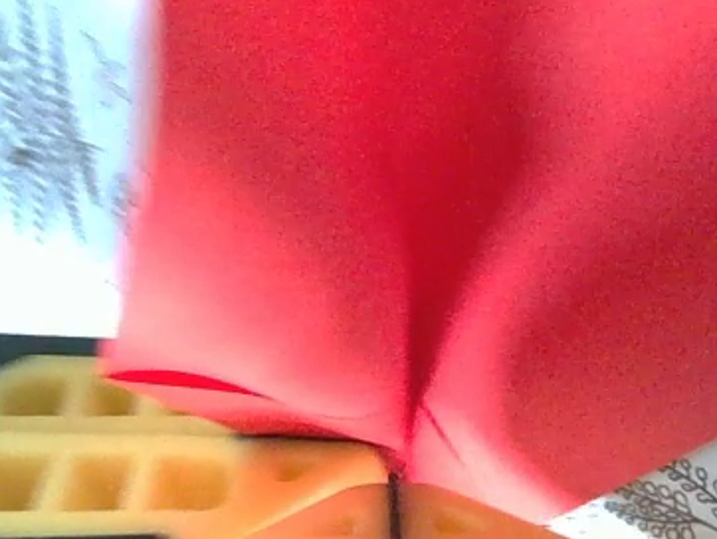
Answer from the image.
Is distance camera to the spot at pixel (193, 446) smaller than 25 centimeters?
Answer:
yes
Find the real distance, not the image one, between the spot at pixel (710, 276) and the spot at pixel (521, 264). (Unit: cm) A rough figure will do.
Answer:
I get 2 centimeters.
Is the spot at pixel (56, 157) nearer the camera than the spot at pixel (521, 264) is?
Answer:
no
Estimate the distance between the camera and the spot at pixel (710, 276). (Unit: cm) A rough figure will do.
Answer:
Close to 7 centimeters.
